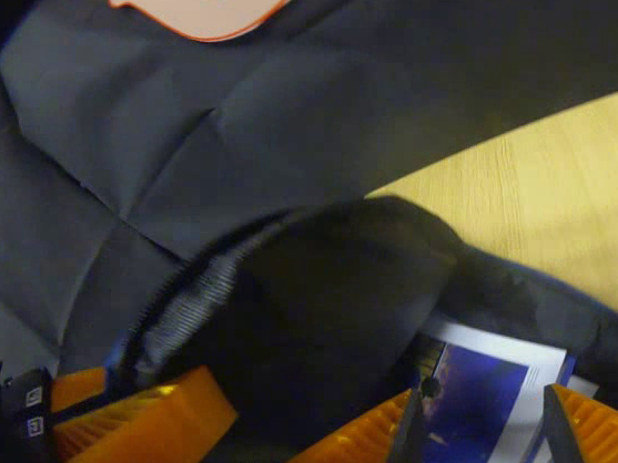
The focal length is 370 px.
Seen from the camera, the spot at pixel (x=183, y=236) lies at a depth of 67.2 centimeters.
Seen from the camera, the spot at pixel (x=214, y=196) lies at a depth of 65.1 centimeters.
Seen from the camera, the spot at pixel (x=246, y=165) lies at a depth of 62.9 centimeters.
Seen from the camera, the spot at pixel (x=403, y=40) lies at a depth of 37.1 centimeters.
